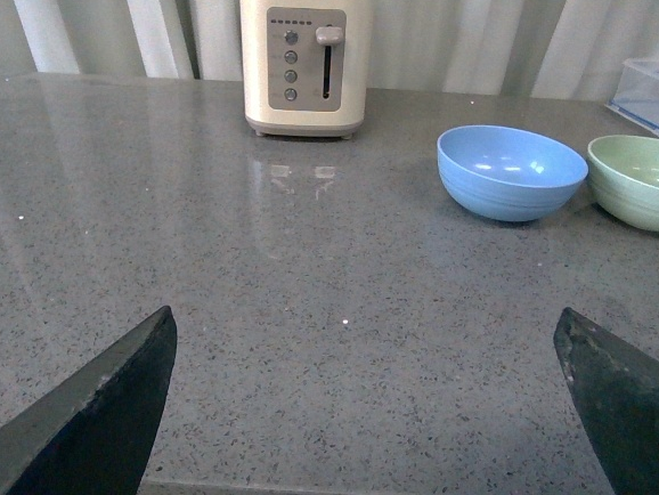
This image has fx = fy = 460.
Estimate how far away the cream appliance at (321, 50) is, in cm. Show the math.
True size: about 14.2 cm
Edges: (243, 50), (368, 50)
Apparent size = 368 - 243 = 125 px
Depth = focal length * true size / apparent size = 460 * 14.2 / 125 = 52.3 cm
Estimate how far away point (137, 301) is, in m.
0.319
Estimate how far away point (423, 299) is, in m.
0.331
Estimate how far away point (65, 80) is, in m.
0.778
